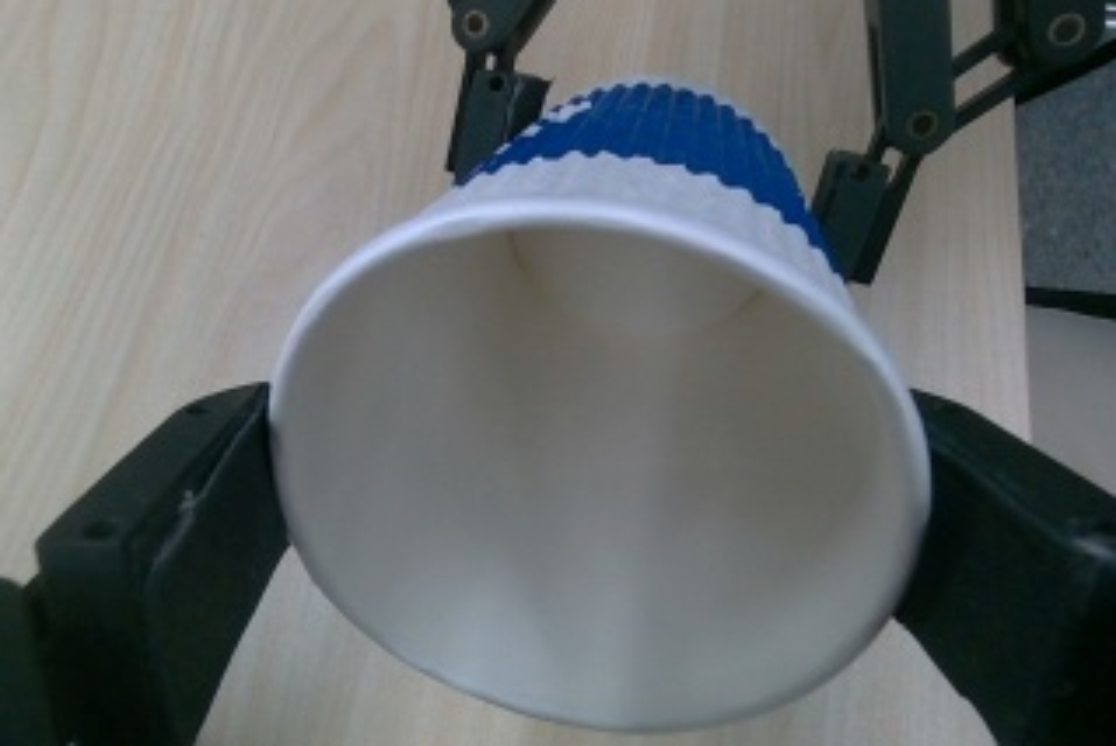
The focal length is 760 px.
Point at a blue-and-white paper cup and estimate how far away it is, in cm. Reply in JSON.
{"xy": [599, 450], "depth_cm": 13.4}
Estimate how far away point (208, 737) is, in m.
0.212
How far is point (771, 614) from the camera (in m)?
0.094
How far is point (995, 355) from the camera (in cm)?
24.7
